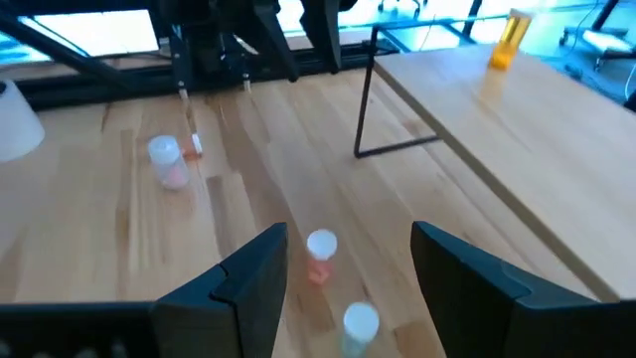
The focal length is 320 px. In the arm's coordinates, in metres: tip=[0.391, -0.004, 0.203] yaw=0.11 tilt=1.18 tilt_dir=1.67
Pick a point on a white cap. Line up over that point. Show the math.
White cap: pixel (321, 240)
Where the gripper would land: below the picture
Offset right in the picture ~ -0.008 m
Offset up in the picture ~ 0.107 m
Picture right, in the arm's axes = (cos(yaw), sin(yaw)) = (cos(0.11), sin(0.11)) = (0.994, 0.110)
Picture up, in the arm's axes = (-sin(yaw), cos(yaw)) = (-0.110, 0.994)
Move = offset right * picture right + offset up * picture up = -0.008 * (0.994, 0.110) + 0.107 * (-0.110, 0.994) = (-0.020, 0.105) m
Target = tip + move = (0.391, -0.004) + (-0.020, 0.105) = (0.371, 0.101) m
Distance to move = sqrt((-0.020)**2 + 0.105**2) = 0.107 m
Lined up before moving (within 0.02 m)? 0.107 >= 0.02, so no
